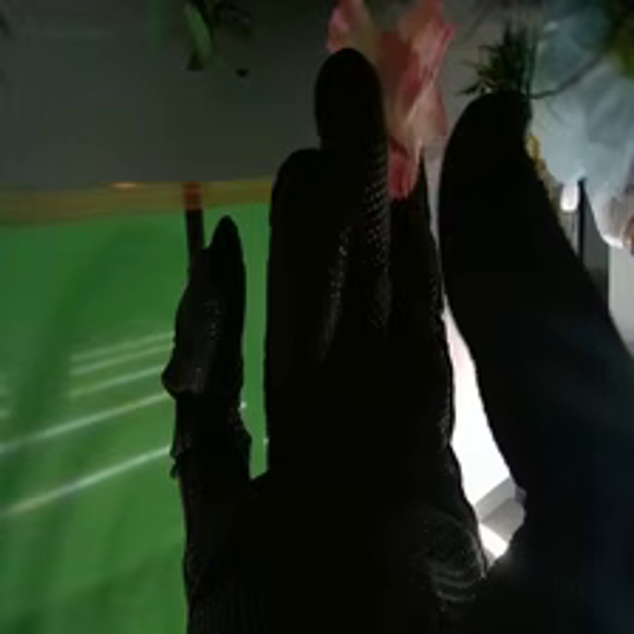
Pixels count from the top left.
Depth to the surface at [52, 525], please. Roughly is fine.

42 inches.

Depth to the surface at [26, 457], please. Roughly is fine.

40 inches.

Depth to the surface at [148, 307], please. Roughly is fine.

46 inches.

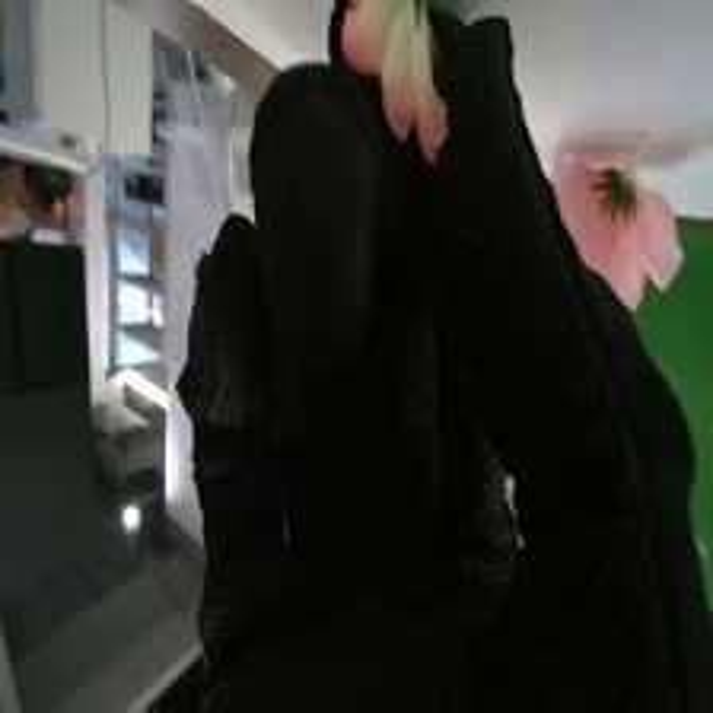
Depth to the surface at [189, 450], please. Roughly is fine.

135 inches.

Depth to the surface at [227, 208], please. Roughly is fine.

112 inches.

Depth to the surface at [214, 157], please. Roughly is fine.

112 inches.

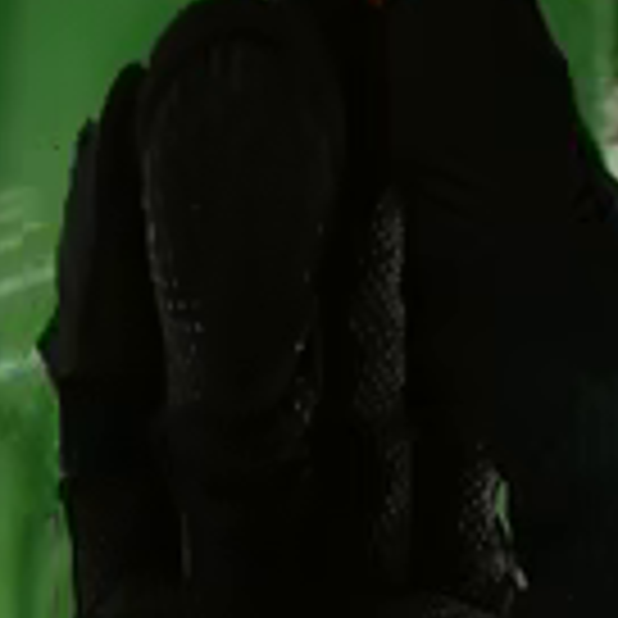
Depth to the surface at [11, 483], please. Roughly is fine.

48 inches.

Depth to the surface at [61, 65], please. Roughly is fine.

44 inches.

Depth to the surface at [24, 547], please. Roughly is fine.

49 inches.

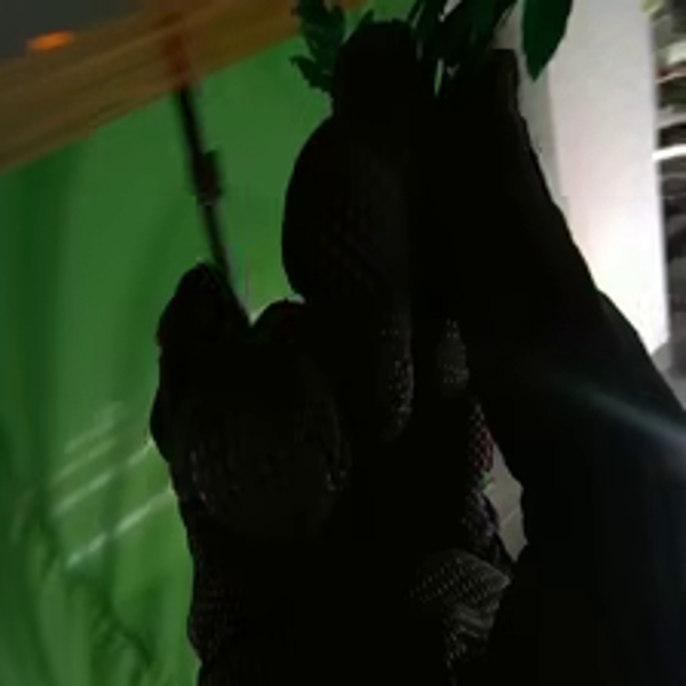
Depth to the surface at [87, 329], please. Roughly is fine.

44 inches.

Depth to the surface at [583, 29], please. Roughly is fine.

85 inches.

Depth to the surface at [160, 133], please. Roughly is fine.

45 inches.

